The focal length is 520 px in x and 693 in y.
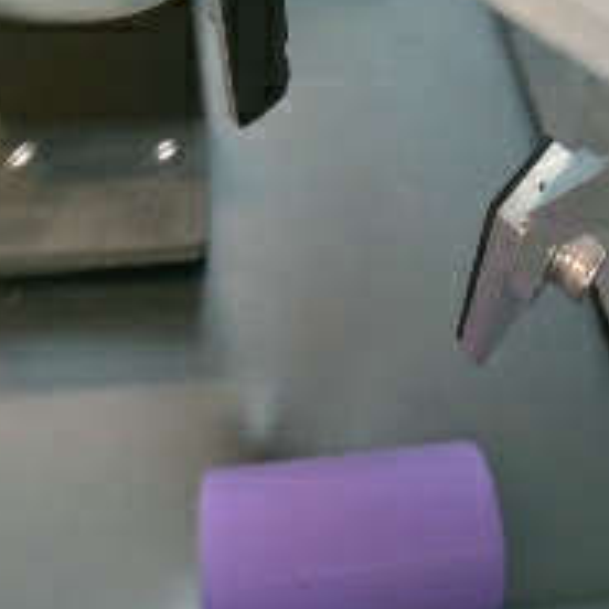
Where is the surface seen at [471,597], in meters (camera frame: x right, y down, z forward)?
(0.056, 0.074, 0.170)

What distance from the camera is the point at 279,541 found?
6.52 inches

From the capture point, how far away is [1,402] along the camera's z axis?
0.237 meters

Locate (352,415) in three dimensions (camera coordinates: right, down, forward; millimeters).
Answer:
(23, 38, 239)

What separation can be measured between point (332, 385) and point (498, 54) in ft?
0.765

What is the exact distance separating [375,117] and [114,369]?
0.191 meters

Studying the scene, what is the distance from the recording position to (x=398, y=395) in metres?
0.243

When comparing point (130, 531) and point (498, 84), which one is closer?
point (130, 531)

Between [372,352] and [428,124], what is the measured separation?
0.134 meters

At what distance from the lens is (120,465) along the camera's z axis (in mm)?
226

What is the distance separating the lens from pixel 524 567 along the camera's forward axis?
0.691 feet

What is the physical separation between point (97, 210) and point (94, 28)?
0.069 metres

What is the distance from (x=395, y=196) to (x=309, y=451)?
5.00 inches

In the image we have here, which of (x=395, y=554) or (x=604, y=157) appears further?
(x=395, y=554)

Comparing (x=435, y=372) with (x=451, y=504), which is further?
(x=435, y=372)

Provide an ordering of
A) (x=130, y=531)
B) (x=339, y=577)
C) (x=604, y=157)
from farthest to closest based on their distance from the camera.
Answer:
(x=130, y=531) → (x=339, y=577) → (x=604, y=157)

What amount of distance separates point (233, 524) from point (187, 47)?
194 mm

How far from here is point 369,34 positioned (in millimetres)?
361

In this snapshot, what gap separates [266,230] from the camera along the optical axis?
0.283m

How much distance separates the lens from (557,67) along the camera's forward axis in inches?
12.54

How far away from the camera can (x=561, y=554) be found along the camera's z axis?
213 mm

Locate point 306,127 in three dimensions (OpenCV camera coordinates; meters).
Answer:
(0.001, -0.082, 0.319)

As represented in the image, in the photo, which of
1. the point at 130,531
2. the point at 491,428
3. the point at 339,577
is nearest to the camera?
the point at 339,577
